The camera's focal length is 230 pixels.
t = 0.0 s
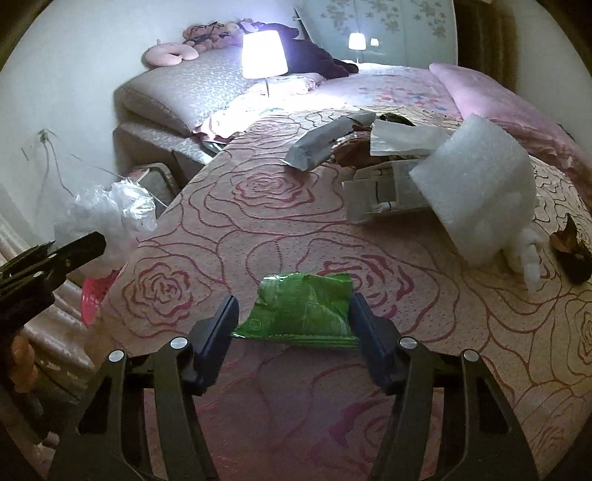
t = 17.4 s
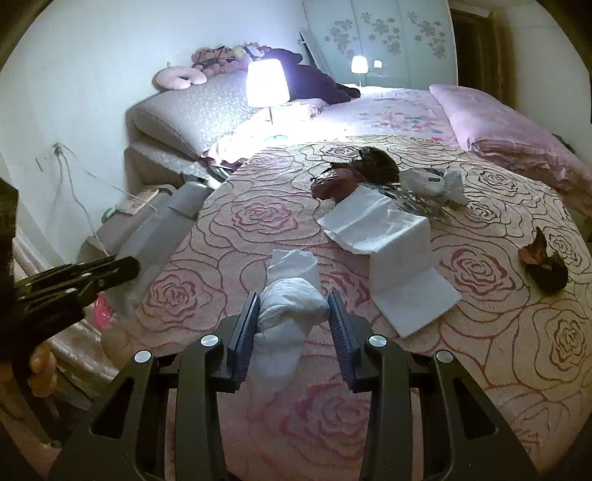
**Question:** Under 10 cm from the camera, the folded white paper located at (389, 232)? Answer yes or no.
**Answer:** no

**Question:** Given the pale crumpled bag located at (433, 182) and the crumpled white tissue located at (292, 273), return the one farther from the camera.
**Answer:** pale crumpled bag

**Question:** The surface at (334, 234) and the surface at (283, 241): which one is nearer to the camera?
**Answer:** surface at (334, 234)

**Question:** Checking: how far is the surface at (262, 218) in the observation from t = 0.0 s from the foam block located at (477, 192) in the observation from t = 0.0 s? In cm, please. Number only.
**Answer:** 15

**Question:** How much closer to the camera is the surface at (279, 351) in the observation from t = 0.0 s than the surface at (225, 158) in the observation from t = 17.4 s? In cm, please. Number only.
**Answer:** 79

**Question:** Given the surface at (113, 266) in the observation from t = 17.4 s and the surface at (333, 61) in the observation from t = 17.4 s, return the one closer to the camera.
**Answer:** surface at (113, 266) in the observation from t = 17.4 s

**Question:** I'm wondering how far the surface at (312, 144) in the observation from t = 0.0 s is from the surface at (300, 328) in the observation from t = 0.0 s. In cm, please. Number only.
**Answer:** 18

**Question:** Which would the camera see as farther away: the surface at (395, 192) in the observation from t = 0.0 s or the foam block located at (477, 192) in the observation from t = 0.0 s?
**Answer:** surface at (395, 192) in the observation from t = 0.0 s

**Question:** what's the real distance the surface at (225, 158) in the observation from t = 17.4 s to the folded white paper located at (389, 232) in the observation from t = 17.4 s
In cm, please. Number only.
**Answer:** 91

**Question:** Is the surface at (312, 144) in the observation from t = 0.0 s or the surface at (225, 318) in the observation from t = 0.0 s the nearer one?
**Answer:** surface at (225, 318) in the observation from t = 0.0 s

